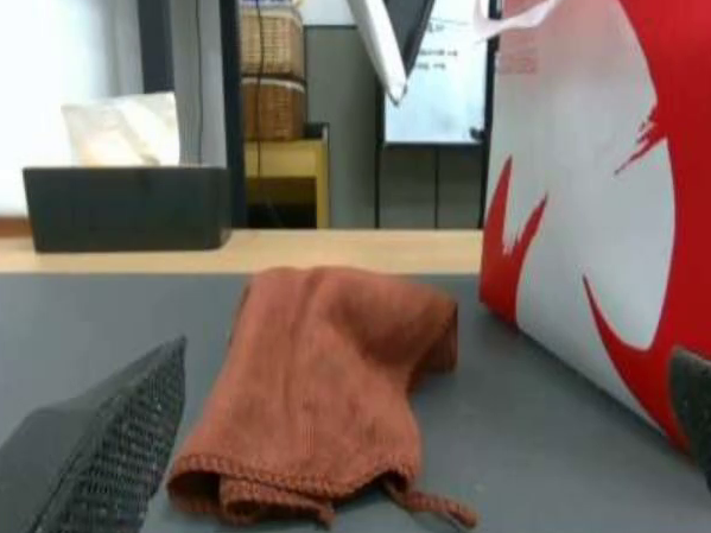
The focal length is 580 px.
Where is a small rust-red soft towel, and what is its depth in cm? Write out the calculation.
Pixel: (327, 391)
Edges: (321, 524), (326, 266)
Size in pixels = √((326 − 321)² + (524 − 266)²) = 258 px
Actual size ≈ 11.8 cm
Distance from the camera = focal length × actual size / size in pixels = 580 × 11.8 / 258 = 26.5 cm
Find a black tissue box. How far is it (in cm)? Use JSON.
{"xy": [125, 205], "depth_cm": 69.2}
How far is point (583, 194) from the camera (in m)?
0.329
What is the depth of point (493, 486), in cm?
25.7
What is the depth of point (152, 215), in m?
0.699
